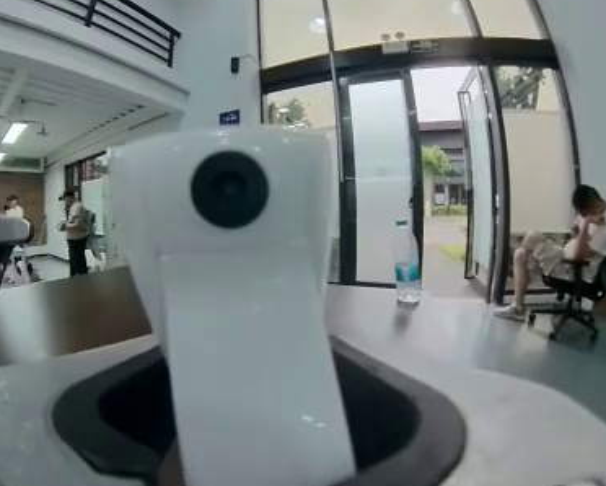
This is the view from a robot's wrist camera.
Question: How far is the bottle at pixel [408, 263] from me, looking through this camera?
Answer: 64.4cm

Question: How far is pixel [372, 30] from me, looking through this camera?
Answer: 217.1cm

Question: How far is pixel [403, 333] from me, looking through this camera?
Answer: 49.4cm

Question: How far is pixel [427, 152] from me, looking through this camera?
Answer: 248.7cm

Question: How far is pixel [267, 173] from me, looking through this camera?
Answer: 6.1cm

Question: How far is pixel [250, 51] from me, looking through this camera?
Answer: 234.8cm

